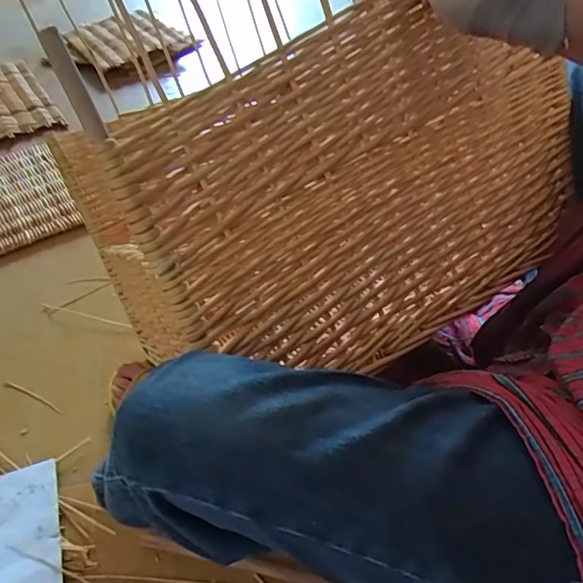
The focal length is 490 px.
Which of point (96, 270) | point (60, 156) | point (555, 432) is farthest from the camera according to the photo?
point (96, 270)

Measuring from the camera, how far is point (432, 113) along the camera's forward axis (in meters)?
0.516

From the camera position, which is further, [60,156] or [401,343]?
[60,156]

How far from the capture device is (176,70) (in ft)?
4.955

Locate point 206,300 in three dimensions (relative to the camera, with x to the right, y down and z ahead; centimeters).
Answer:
(-7.3, 0.8, 42.2)

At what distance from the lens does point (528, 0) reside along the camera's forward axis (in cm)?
41.3

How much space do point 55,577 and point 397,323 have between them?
524mm

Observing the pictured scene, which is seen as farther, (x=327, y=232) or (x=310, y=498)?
(x=327, y=232)

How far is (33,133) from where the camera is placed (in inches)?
48.49

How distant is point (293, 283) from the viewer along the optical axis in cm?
46.1

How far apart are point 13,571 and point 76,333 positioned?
1.231 ft

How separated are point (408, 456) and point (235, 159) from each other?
0.275 metres

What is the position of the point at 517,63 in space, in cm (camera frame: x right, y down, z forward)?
(25.8, -25.9, 56.0)

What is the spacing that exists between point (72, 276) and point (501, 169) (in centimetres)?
77.3

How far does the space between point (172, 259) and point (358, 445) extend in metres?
0.214

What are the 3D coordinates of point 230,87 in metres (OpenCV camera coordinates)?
(-0.052, -0.172, 0.414)

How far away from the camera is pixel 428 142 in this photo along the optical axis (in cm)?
51.9

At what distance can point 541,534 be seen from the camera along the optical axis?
0.288m

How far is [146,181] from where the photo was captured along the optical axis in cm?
39.0

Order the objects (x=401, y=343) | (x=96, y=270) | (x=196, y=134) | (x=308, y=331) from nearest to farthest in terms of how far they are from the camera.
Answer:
(x=196, y=134)
(x=308, y=331)
(x=401, y=343)
(x=96, y=270)

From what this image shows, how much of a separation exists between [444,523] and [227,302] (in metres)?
0.242

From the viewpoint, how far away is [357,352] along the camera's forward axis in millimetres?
500

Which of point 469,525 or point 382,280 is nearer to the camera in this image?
point 469,525
